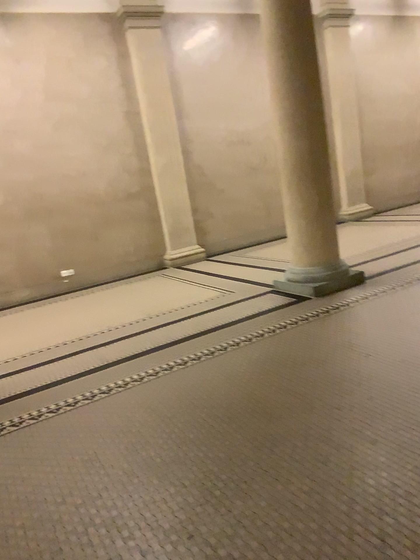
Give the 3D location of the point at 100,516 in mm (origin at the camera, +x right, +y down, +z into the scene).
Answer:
(-483, 1081, 2074)

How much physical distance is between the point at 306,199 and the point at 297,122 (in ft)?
2.56

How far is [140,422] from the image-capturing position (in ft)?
9.33

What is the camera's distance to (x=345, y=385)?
288 cm

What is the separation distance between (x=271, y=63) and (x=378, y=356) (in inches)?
123

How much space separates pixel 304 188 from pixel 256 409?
9.19 feet

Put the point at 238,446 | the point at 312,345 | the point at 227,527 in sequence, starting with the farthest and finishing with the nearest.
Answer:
the point at 312,345 > the point at 238,446 > the point at 227,527

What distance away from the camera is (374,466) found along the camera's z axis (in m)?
2.10

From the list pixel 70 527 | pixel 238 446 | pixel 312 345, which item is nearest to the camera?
pixel 70 527

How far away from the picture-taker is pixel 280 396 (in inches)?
113

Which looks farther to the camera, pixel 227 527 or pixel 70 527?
pixel 70 527

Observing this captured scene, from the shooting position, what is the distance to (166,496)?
2131mm

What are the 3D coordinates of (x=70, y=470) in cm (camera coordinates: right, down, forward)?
(-74, 104, 246)

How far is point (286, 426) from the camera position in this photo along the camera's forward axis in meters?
2.54

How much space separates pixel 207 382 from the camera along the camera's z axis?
323 centimetres

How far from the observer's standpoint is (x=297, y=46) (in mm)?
4609

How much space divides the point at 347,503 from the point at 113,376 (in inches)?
85.1

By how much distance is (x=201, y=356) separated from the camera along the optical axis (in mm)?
3744

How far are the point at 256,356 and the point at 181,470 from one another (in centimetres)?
139

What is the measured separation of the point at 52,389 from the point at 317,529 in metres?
2.39

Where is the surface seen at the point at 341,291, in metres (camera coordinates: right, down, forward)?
(1.37, 0.18, 4.82)

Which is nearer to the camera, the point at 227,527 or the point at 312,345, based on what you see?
the point at 227,527

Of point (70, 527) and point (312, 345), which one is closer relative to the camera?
point (70, 527)
